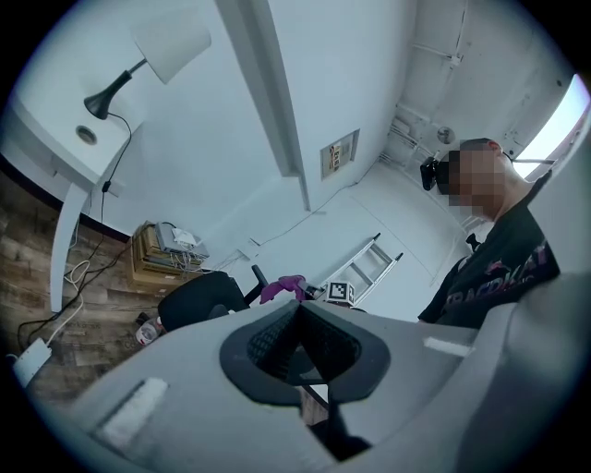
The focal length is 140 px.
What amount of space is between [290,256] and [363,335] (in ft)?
5.405

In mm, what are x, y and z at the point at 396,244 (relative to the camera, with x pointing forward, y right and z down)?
(1597, 1287, 147)

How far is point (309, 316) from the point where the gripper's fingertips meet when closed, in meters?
0.022

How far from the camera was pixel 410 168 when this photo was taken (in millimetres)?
1689

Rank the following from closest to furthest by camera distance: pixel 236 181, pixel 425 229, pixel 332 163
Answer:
pixel 236 181, pixel 332 163, pixel 425 229

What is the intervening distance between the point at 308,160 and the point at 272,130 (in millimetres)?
377

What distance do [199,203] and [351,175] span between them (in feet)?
5.767

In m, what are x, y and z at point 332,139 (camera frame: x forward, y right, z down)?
(1.053, 0.304, -0.808)

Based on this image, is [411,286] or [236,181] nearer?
[236,181]

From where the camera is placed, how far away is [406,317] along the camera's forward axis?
1.267 m

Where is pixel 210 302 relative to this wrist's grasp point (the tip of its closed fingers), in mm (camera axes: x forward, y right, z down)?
(411, -391, 253)

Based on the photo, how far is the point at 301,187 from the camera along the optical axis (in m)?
1.424

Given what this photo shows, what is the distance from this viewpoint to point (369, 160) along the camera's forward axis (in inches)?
70.14

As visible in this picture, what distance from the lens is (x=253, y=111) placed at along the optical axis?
65.7 centimetres

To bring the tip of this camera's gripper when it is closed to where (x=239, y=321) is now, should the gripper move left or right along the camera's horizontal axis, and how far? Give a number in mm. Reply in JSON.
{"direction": "left", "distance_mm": 41}

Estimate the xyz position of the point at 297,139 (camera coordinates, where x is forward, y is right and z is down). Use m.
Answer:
(0.860, 0.003, -0.648)

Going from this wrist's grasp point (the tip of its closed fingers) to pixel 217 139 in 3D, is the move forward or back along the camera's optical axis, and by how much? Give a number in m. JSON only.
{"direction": "forward", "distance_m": 0.553}

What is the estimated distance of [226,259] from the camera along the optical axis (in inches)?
58.47

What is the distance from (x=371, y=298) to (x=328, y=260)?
0.676m

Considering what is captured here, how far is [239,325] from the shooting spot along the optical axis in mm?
64

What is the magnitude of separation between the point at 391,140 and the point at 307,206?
5.269 ft

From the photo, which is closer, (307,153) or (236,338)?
(236,338)

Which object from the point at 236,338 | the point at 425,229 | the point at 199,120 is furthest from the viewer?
the point at 425,229

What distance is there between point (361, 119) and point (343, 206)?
1.070 meters

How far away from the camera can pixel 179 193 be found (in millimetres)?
732

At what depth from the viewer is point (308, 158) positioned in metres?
1.066
